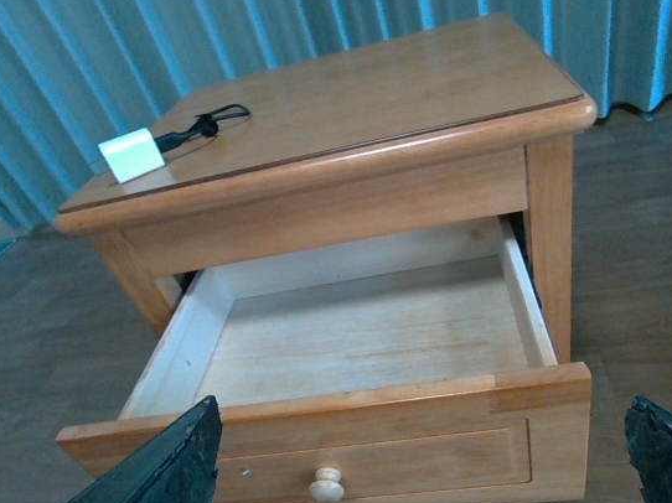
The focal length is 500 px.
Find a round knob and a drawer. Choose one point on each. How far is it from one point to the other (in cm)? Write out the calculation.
Round knob: at (326, 489), depth ≈ 34.3 cm
Drawer: at (389, 362), depth ≈ 48.0 cm
Difference across the image ≈ 8.6 cm
Depth difference = 48.0 − 34.3 = 13.7 cm
Total distance = √(difference across the image² + depth difference²) = √(8.6² + 13.7²) = 16.2 cm
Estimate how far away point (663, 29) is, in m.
1.24
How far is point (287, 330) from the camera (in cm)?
55.6
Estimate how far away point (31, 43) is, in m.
1.36
